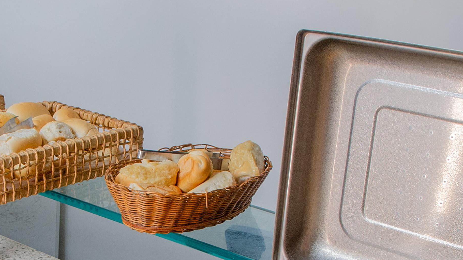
Can you tell how far the round wicker basket at 182,205 is from the camera? Answer in a sentence.
From the viewpoint of this photo, the round wicker basket at 182,205 is 4.4 ft away.
Find the depth of the rectangular woven basket at 27,162. Answer in a sentence.
Seen from the camera, the rectangular woven basket at 27,162 lies at a depth of 4.7 ft.
Of the two, the spot at 152,34 and the spot at 454,129, which one is farther back? Answer in a sentence.
Of the two, the spot at 152,34 and the spot at 454,129, the farther is the spot at 152,34.
I'd like the distance from the camera to the spot at 89,13. Answer in a sentence.
The distance between the lens and the spot at 89,13 is 8.9 ft.
